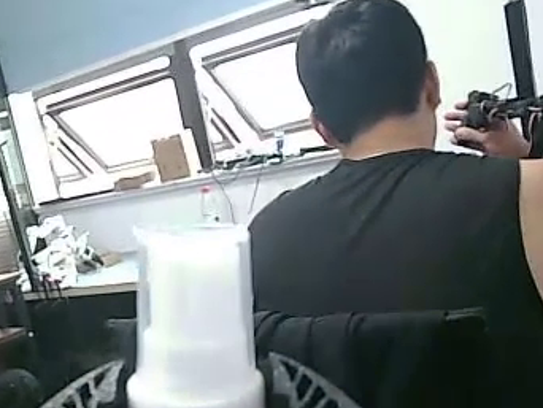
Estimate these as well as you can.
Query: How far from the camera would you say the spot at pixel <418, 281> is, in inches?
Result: 27.4 in
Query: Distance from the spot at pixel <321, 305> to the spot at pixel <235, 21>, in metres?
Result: 1.681 m
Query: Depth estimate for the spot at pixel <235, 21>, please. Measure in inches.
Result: 89.1 in
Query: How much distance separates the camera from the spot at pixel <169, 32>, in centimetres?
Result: 240.7 cm
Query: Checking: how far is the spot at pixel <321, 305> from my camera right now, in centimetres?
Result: 72.7 cm
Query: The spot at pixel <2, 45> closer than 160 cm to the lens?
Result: nope
